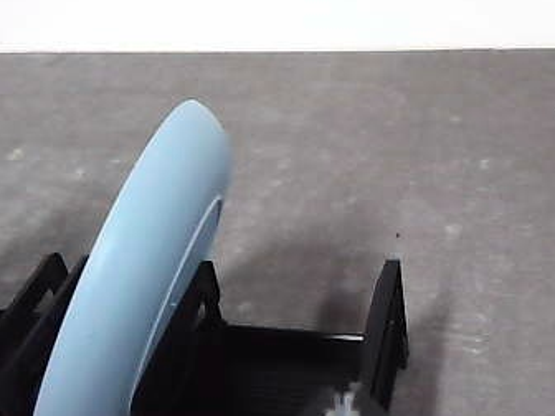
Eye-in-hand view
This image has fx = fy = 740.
### What distance is the blue plate at (124, 299) from the camera at? Round it. Don't use digits.
thirty centimetres

### Camera-to-point at (268, 169) range? Round it. Don't use digits.
sixty-three centimetres

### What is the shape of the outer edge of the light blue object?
Its outer edge is curved and smoothly rounded.

### What's the 3D distance the point at (156, 189) to the point at (268, 169)? Round it. Don't use digits.
thirty-three centimetres

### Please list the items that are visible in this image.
A light blue plate and a black rack on a greyish-brown surface are visible.

### Measure the blue plate at (124, 299) to the point at (512, 50), straight line. Round it. Don't use digits.
fifty-five centimetres

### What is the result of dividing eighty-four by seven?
Twelve.

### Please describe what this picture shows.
A light blue plate stands on edge in a black rack on a greyish-brown surface, with a white area visible at the top of the view.

